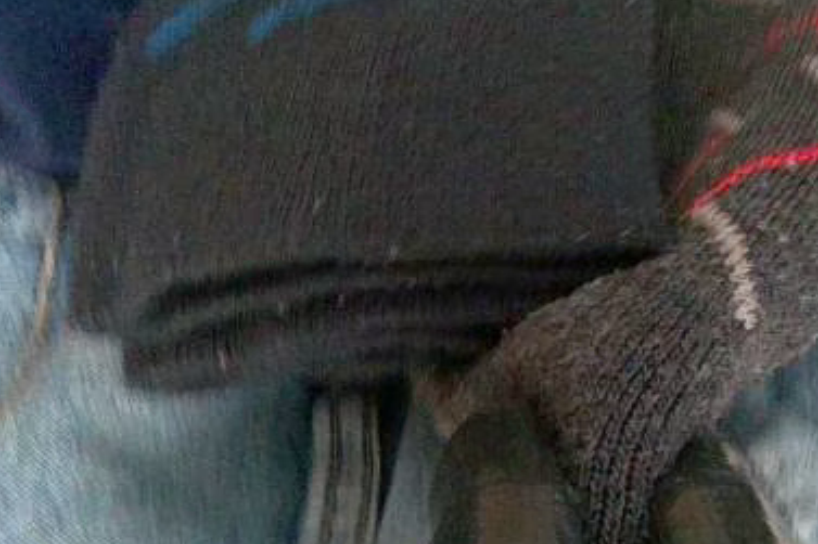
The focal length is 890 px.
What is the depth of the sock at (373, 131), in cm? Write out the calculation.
True size ≈ 7.3 cm
Edges: (93, 134), (653, 130)
Size in the image = sqrt((653 - 93)^2 + (134 - 130)^2) = 560 px
Distance from the camera = focal length * true size / size in the image = 890 * 7.3 / 560 = 11.6 cm
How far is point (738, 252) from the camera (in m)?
0.091
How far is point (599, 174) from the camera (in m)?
0.099
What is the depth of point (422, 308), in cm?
10.3
